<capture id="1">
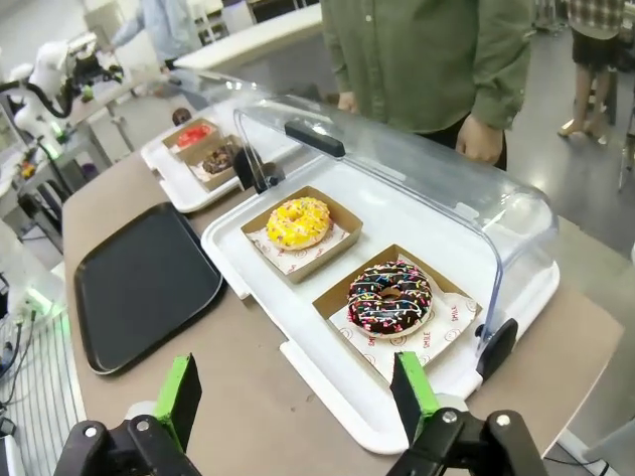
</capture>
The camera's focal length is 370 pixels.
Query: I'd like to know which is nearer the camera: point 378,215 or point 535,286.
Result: point 535,286
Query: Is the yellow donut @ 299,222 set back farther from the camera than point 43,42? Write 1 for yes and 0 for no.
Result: 0
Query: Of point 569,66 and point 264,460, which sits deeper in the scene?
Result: point 569,66
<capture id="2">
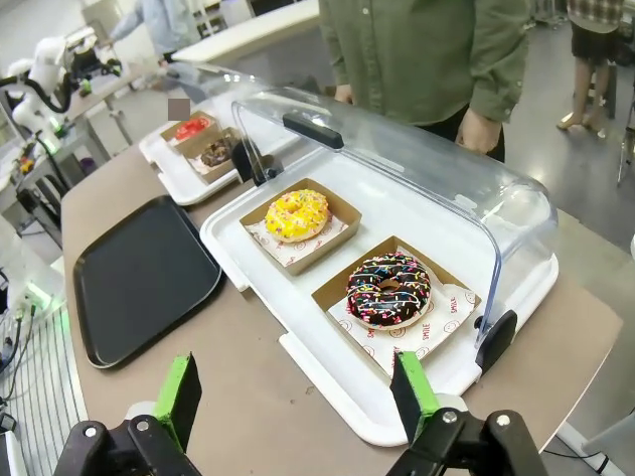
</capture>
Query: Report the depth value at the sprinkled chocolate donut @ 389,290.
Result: about 37.9 cm
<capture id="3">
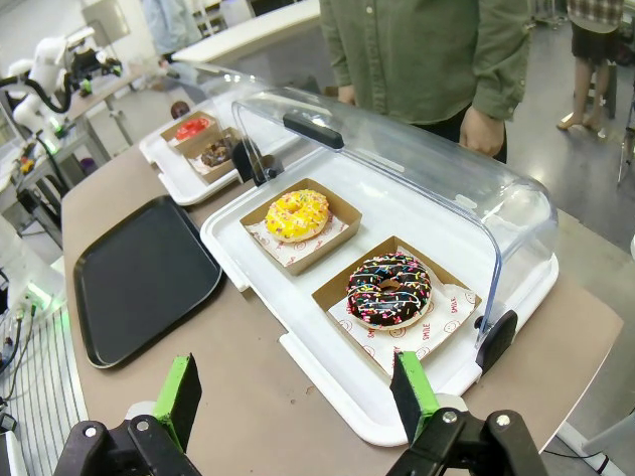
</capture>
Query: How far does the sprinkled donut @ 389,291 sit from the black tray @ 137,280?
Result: about 41.8 cm
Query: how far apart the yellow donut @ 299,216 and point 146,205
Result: about 38.5 cm
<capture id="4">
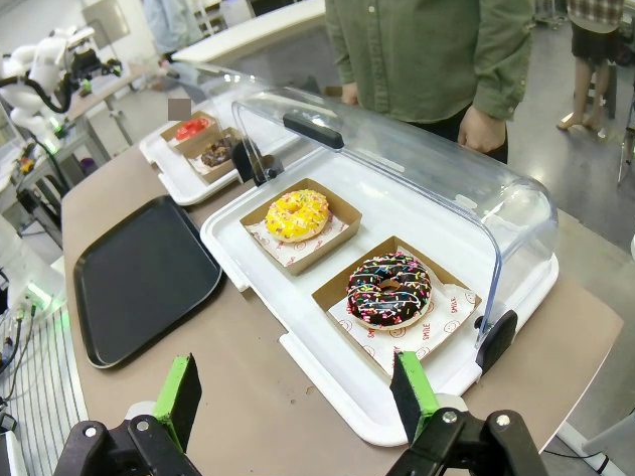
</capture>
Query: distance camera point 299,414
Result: about 34.8 cm
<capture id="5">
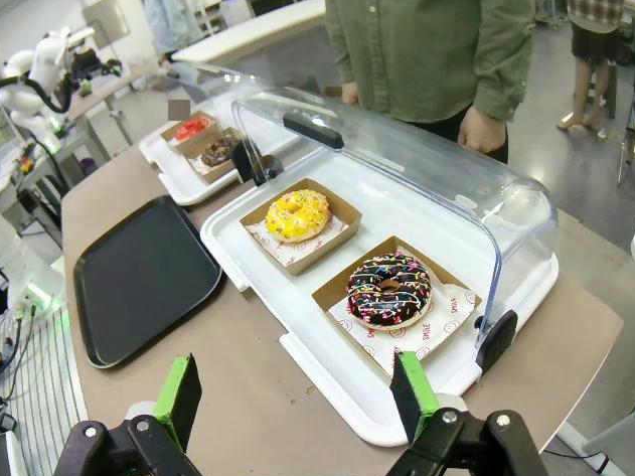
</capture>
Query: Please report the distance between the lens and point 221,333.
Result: about 44.9 cm
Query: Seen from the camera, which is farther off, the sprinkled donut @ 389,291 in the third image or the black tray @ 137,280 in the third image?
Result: the black tray
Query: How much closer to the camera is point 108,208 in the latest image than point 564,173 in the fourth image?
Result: 73.4 cm
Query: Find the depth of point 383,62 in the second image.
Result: about 58.8 cm
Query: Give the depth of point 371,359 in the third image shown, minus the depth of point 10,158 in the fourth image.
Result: -119.2 cm
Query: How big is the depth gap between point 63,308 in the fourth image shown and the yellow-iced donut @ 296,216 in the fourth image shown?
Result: about 27.4 cm
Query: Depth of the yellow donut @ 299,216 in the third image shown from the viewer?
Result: about 50.5 cm
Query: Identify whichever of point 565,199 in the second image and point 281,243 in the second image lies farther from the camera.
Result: point 565,199 in the second image
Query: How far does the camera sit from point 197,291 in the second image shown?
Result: about 50.3 cm
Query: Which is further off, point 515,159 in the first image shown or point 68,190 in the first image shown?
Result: point 68,190 in the first image shown
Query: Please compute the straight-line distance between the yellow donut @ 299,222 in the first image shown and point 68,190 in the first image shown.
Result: about 218.0 cm
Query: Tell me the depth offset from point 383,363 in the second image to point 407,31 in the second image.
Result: about 15.8 cm
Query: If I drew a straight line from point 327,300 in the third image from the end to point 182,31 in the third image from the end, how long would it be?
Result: about 352.6 cm
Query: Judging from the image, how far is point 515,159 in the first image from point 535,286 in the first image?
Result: about 164.7 cm
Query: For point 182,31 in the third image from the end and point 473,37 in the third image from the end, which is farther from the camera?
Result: point 182,31 in the third image from the end
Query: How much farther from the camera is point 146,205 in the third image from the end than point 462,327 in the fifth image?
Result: 34.2 cm
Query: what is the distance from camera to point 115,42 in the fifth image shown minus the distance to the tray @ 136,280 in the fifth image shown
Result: about 282.9 cm
